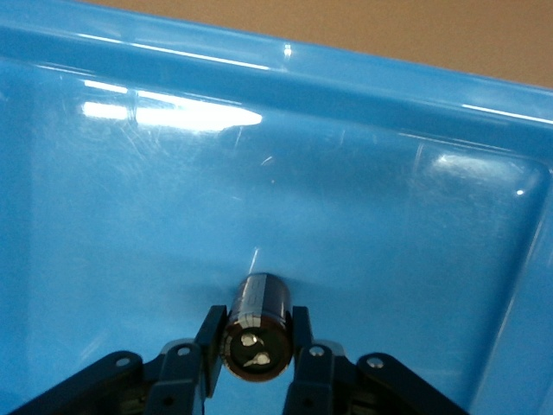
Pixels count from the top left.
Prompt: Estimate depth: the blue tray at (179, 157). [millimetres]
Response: Roughly 164 mm

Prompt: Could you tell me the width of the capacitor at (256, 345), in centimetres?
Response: Roughly 2.6 cm

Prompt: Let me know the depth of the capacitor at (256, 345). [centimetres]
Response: Roughly 13.3 cm

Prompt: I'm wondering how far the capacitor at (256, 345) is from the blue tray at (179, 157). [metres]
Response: Roughly 0.094 m

